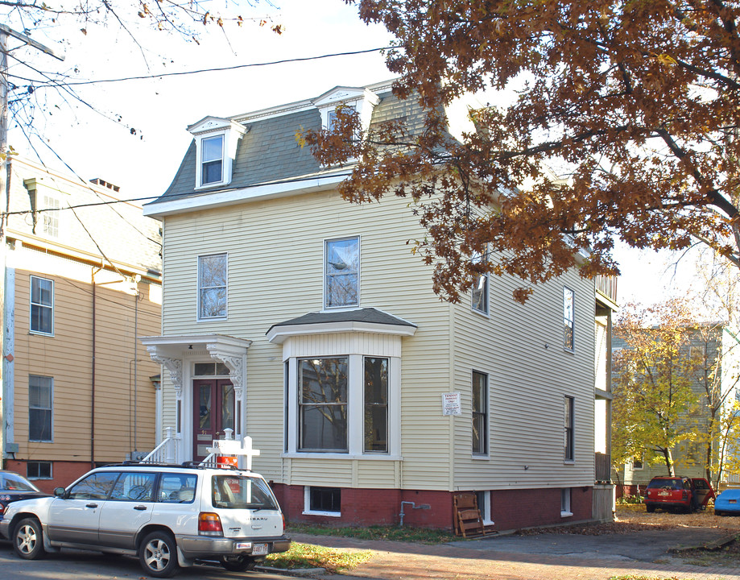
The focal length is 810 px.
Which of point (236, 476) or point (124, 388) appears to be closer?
point (236, 476)

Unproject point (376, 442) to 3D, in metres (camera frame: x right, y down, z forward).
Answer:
(0.14, 3.31, 17.55)

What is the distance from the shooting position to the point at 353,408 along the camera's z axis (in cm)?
1744

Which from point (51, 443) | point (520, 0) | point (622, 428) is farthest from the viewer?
point (622, 428)

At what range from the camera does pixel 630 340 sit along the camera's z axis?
4156 centimetres

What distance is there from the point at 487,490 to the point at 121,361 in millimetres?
14265

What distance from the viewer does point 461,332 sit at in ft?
58.9

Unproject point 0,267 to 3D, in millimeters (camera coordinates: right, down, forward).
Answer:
(-7191, -446, 15750)

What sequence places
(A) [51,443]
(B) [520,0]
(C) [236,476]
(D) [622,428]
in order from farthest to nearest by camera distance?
(D) [622,428], (A) [51,443], (C) [236,476], (B) [520,0]

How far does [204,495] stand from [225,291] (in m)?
9.70

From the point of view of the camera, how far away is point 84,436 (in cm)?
2548

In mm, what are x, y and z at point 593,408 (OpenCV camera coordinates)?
(7535, 3998, 27250)

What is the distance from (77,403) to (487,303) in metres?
13.7

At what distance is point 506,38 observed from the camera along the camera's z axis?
10484 mm

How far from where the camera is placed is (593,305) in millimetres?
27625

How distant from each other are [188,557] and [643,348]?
111ft

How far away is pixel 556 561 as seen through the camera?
13.9 meters

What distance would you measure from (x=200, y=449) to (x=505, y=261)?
1082 centimetres

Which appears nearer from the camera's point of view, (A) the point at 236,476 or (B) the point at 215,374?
(A) the point at 236,476

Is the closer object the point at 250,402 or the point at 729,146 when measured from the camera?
the point at 729,146

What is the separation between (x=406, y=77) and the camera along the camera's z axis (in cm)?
1205

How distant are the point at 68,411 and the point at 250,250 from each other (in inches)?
370

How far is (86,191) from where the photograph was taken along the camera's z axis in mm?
27406
